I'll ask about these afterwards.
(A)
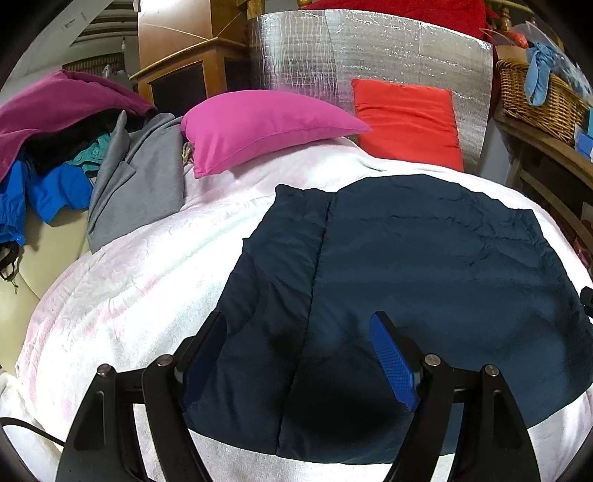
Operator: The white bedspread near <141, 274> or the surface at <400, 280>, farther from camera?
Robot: That would be the white bedspread near <141, 274>.
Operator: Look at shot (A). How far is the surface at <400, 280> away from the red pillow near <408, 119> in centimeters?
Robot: Around 71.8 cm.
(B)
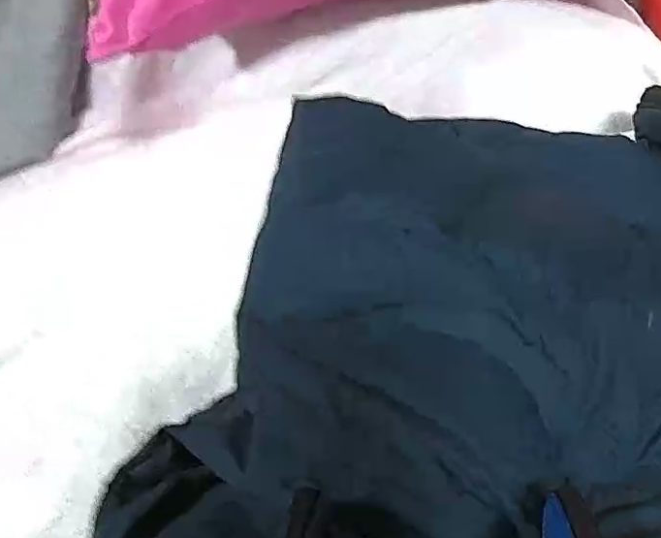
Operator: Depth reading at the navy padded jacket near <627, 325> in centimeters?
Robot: Approximately 15.1 cm.
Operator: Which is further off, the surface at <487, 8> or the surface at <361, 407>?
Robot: The surface at <487, 8> sits farther back.
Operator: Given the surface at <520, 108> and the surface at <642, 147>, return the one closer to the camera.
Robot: The nearer one is the surface at <642, 147>.
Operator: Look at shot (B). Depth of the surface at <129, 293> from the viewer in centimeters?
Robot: 24.5 cm from the camera.
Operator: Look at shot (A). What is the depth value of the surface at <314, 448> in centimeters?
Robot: It's 9.1 cm away.
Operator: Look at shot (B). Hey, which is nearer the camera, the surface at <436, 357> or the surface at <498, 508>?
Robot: The nearer one is the surface at <498, 508>.
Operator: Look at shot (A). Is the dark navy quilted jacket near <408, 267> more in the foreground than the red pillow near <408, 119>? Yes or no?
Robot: Yes.
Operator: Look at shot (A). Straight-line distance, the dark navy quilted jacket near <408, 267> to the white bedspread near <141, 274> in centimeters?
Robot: approx 34.7 cm
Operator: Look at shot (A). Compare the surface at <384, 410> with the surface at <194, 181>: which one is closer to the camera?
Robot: Closer: the surface at <384, 410>
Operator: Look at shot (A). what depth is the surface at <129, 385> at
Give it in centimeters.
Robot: The depth is 5.7 cm.
